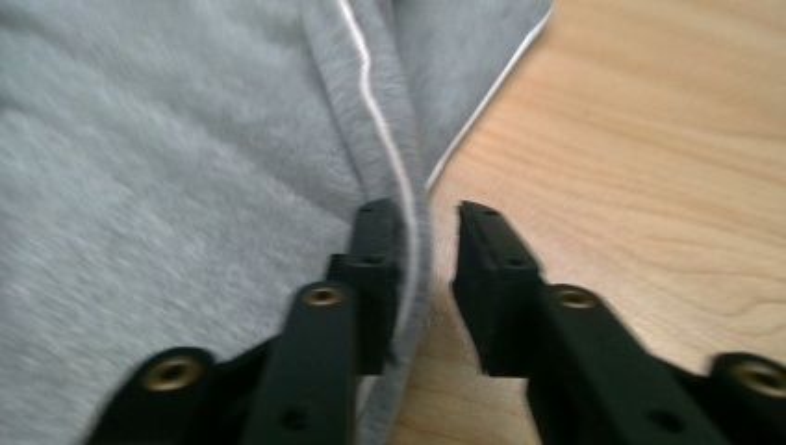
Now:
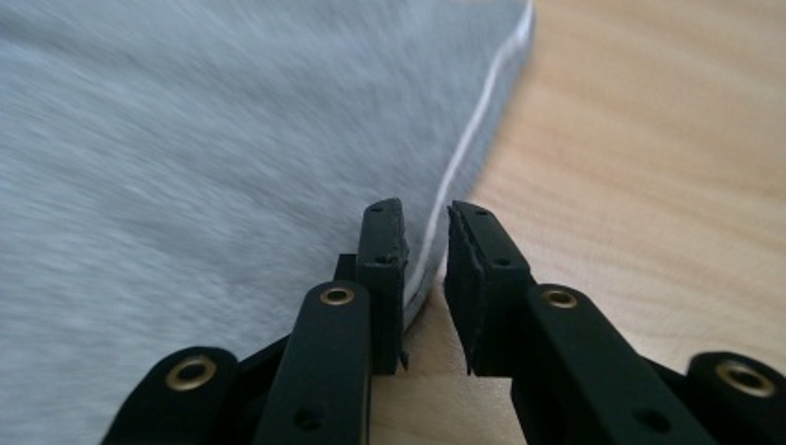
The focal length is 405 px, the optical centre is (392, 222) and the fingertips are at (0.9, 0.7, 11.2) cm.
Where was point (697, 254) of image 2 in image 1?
[727, 199]
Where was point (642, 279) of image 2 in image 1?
[674, 223]
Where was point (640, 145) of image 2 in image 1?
[663, 102]
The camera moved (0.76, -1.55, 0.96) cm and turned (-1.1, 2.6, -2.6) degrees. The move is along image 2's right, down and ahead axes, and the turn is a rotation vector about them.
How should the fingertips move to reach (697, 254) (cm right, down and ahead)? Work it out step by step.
In image 1: (727, 199)
Lens distortion: small
With the camera's turn undone = (727, 199) rotated by (1.1, -2.6, 2.6) degrees = (698, 206)
Shift in y = 206 - 254 = -48 px
Pixels from centre = 206 - 222 = -16 px
Depth = (focal length · move down - pixels from centre · move ahead) / shift = (405 · (-1.55) - (-16) · 0.96) / (-48) = (-627.75 - (-15.36)) / (-48) = -612.39 / (-48) = 12.8 cm
Right of the camera ≈ 9.8 cm
Down from the camera ≈ 1.0 cm
Offset = (right, down, depth) - fingertips = (9.8, 1.0, 12.8) - (0.9, 0.7, 11.2) = (8.9, 0.3, 1.6) cm
Would the fingertips close on that exact spot? no
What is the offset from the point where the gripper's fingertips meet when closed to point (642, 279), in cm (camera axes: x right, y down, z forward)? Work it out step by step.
In image 1: (674, 223)
Lens distortion: small
With the camera's turn undone = (674, 223) rotated by (1.1, -2.6, 2.6) degrees = (647, 227)
Shift in y = 227 - 279 = -52 px
Pixels from centre = 227 - 222 = 5 px
Depth = (focal length · move down - pixels from centre · move ahead) / shift = (405 · (-1.55) - 5 · 0.96) / (-52) = (-627.75 - 4.8) / (-52) = -632.55 / (-52) = 12.2 cm
Right of the camera = (x - centre x) · depth / focal length = (642 - 392) · 12.2 / 405 = 7.5 cm
Down from the camera = (y - centre y) · depth / focal length = (279 - 222) · 12.2 / 405 = 1.7 cm
Offset = (right, down, depth) - fingertips = (7.5, 1.7, 12.2) - (0.9, 0.7, 11.2) = (6.6, 1.0, 1.0) cm
Would the fingertips close on that exact spot? no
